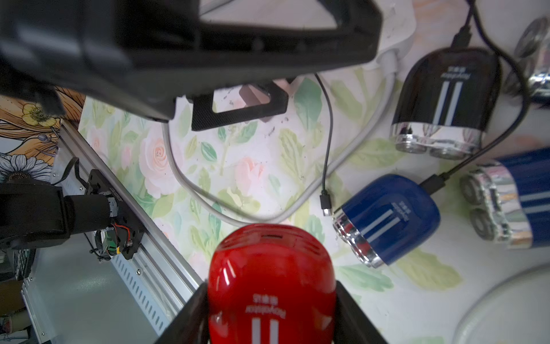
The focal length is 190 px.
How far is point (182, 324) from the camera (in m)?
0.067
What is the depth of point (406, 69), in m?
0.169
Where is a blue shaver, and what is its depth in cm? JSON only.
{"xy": [390, 217], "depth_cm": 14.8}
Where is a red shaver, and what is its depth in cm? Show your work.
Location: (272, 277)
Endpoints: (208, 283), (336, 283)
Apparent span = 336 - 208 = 128 px
Actual span ≈ 5.2 cm
Depth = focal length * actual span / apparent span = 190 * 5.2 / 128 = 7.7 cm
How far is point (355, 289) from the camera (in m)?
0.187
